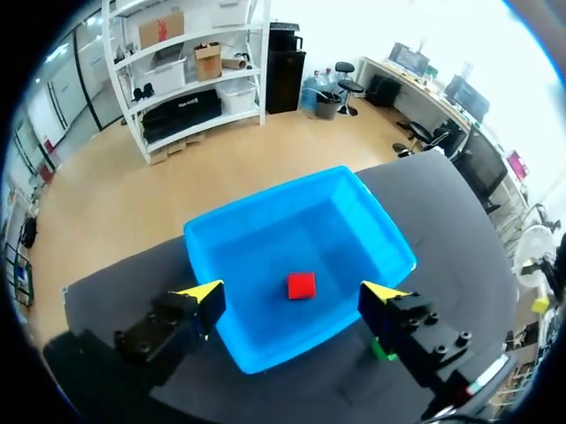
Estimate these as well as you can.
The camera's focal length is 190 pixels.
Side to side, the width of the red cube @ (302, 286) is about 3.2 centimeters.
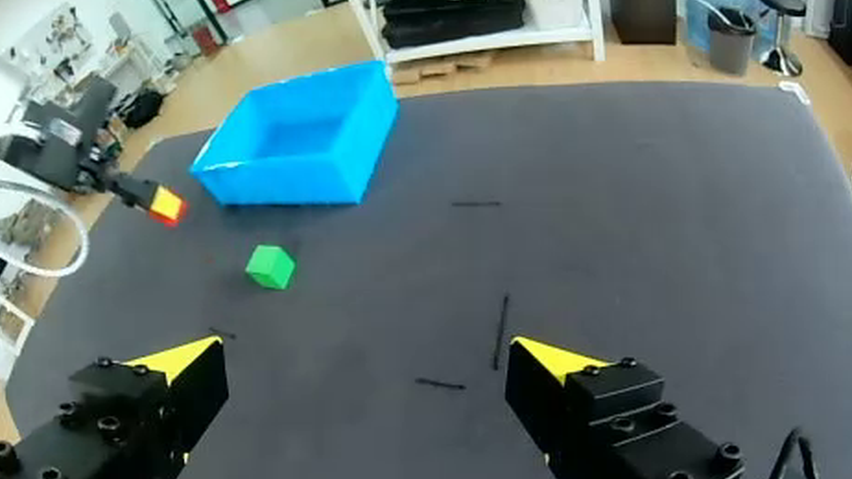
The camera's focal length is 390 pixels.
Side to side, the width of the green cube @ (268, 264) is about 4.7 centimeters.
